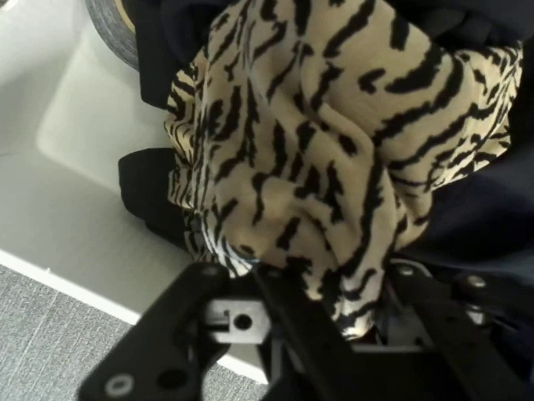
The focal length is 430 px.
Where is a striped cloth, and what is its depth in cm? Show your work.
Position in the image: (303, 174)
Endpoints: (263, 262), (395, 9)
Size in pixels = √((395 - 263)² + (262 - 9)²) = 285 px
Real size ≈ 7.9 cm
Distance = focal length × real size / size in pixels = 430 × 7.9 / 285 = 11.9 cm
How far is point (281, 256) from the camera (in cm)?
12.7
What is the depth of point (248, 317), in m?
0.12
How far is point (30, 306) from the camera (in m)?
1.12
